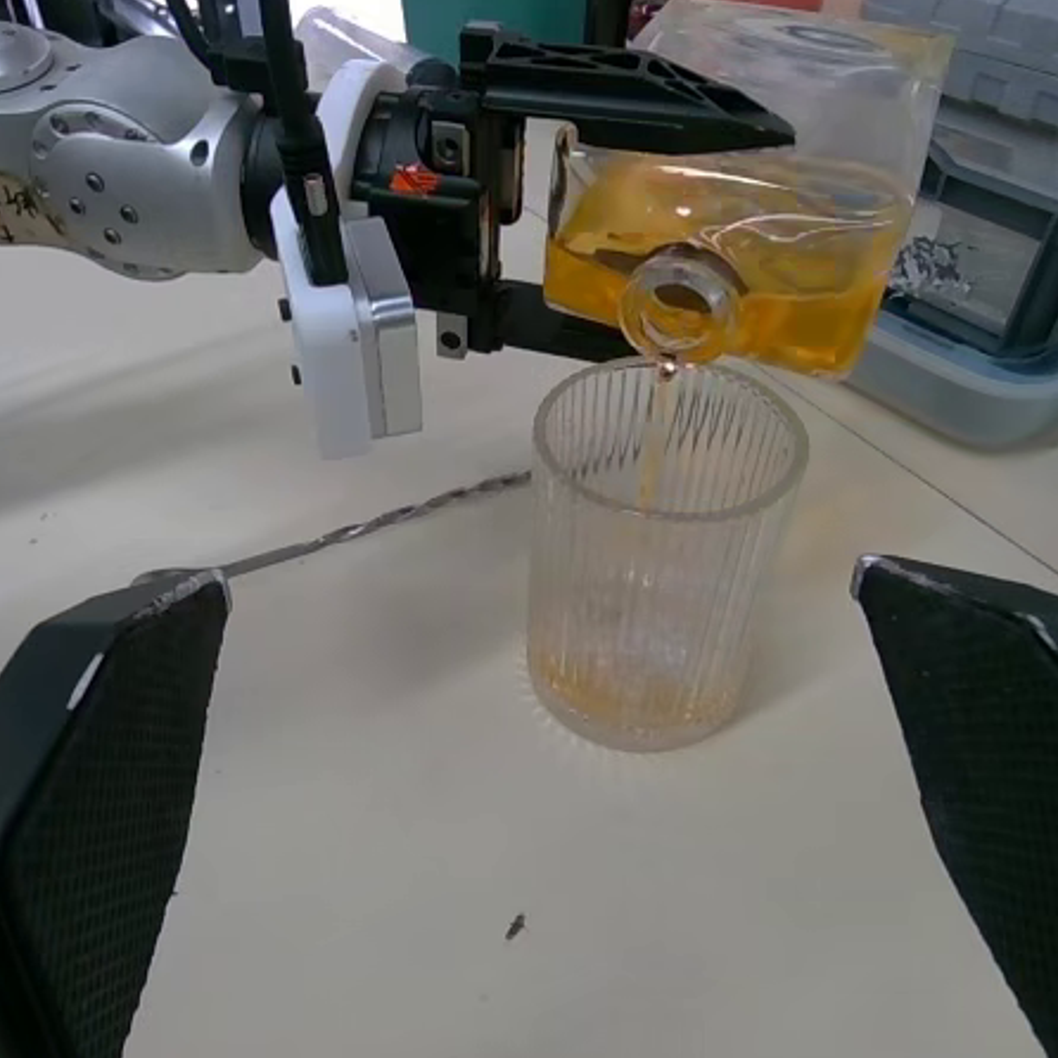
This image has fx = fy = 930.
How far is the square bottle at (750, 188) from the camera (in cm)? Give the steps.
Actual size ≈ 8.8 cm
Edges: (556, 159), (910, 212)
Apparent size = √((910 - 556)² + (212 - 159)²) = 358 px
Distance from the camera = focal length · actual size / apparent size = 930 · 8.8 / 358 = 22.9 cm
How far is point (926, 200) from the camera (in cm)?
35.5
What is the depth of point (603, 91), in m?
0.227
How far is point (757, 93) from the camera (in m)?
0.238
